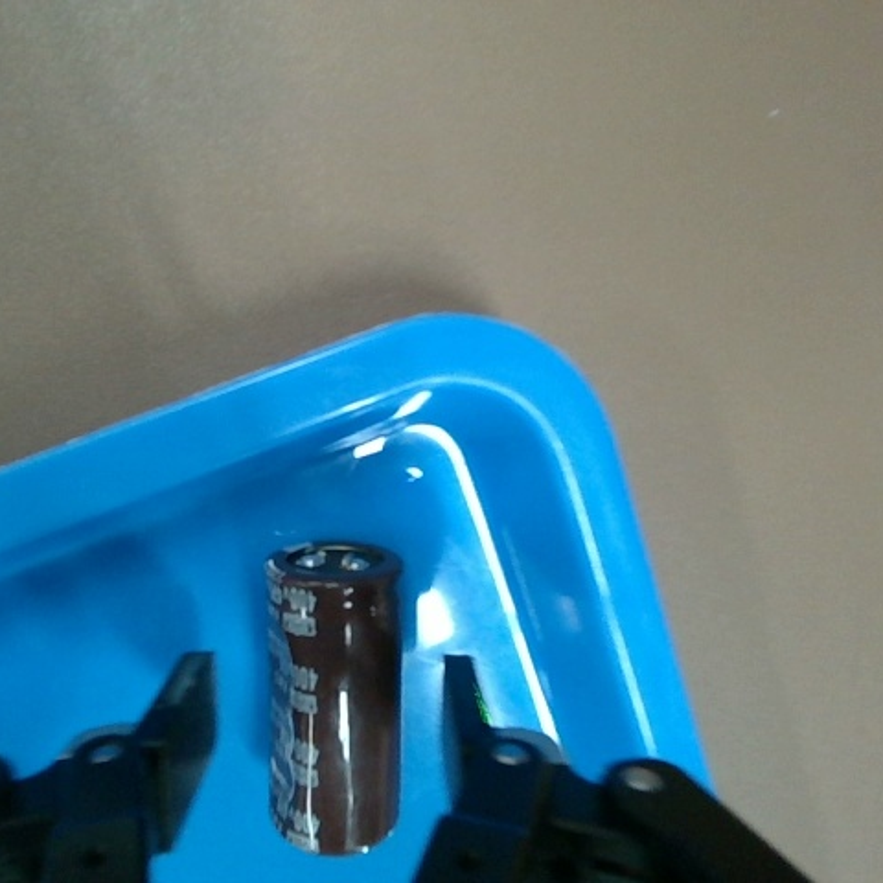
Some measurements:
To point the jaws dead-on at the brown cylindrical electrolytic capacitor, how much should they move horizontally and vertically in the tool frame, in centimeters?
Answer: 0.3 centimetres to the right / 1.3 centimetres up
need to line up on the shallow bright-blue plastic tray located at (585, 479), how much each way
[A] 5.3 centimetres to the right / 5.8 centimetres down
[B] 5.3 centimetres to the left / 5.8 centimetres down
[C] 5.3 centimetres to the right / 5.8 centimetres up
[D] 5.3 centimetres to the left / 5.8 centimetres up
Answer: C
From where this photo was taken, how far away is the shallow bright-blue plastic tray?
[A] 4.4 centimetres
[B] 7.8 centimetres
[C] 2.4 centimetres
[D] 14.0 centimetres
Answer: D
